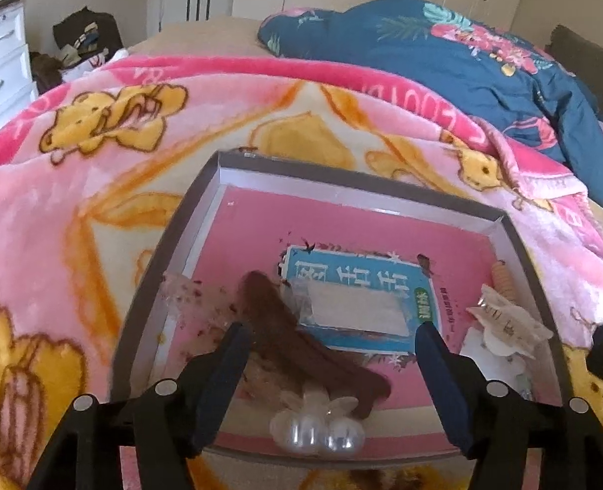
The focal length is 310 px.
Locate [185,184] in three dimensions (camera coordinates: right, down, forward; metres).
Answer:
(-0.114, -0.059, 0.280)

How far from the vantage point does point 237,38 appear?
0.812 metres

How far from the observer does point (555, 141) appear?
46.0 centimetres

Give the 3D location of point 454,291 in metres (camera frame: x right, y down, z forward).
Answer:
(0.131, 0.039, 0.237)

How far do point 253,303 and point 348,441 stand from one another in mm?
91

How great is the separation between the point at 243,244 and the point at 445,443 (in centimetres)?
21.1

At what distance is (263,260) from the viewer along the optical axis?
23.4 cm

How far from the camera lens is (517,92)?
41.7cm

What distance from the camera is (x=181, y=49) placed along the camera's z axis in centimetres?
70.6

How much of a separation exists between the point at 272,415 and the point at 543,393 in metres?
0.212

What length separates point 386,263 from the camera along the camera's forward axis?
0.805 ft

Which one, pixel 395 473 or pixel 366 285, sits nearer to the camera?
pixel 395 473

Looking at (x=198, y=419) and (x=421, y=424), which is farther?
(x=421, y=424)

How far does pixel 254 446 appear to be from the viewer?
0.130 meters

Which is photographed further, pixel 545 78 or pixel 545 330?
pixel 545 78

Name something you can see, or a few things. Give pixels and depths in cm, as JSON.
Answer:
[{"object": "matte brown clip", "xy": [301, 339], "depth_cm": 16.6}]

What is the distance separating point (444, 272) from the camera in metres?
0.251

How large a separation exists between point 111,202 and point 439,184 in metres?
0.368
